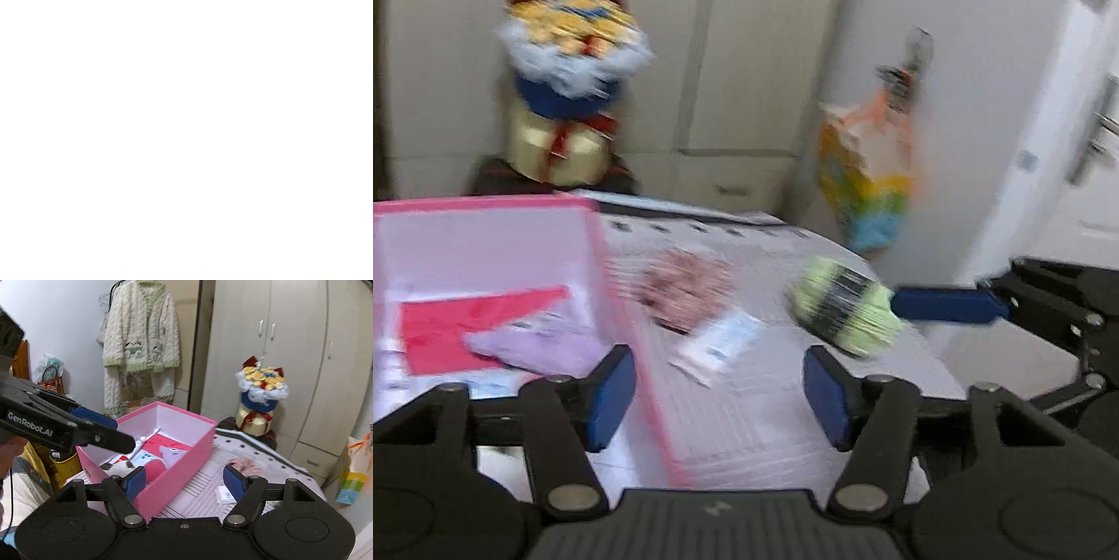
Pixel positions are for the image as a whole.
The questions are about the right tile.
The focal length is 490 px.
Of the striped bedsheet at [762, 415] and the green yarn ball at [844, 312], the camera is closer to the striped bedsheet.
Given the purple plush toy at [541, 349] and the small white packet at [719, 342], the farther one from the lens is the small white packet.
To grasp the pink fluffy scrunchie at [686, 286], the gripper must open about 0.10 metres.
